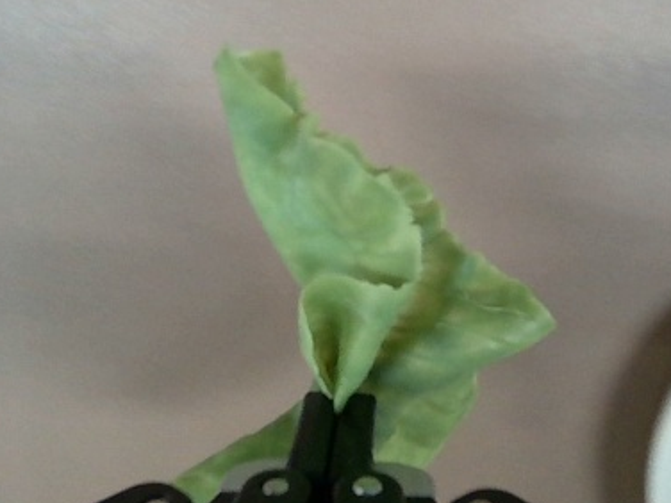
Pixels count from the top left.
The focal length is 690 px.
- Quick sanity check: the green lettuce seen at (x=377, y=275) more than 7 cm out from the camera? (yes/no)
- yes
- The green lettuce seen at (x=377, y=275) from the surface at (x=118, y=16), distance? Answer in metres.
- 0.170 m
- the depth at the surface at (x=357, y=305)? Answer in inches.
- 5.9 in
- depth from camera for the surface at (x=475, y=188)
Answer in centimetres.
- 27.7 cm
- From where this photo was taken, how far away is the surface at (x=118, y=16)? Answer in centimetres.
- 26.1 cm
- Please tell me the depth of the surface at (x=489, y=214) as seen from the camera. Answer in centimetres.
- 28.0 cm
